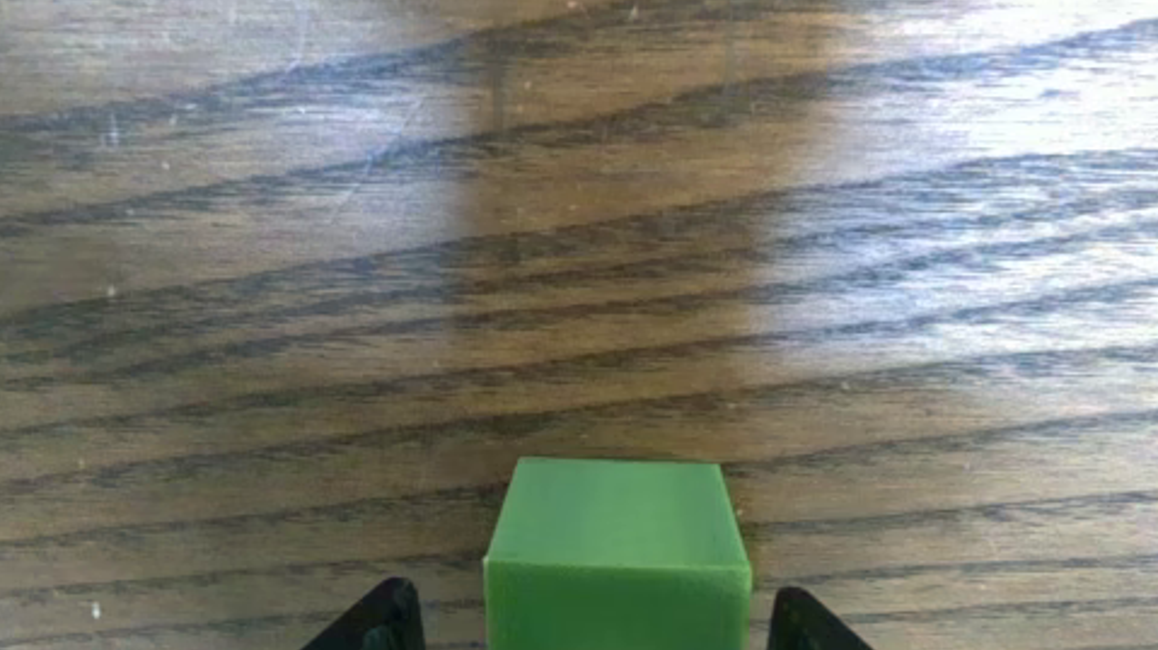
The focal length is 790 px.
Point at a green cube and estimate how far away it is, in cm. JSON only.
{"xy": [620, 569], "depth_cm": 7.8}
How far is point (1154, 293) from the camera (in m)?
0.094
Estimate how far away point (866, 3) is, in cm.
8.5
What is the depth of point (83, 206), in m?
0.094
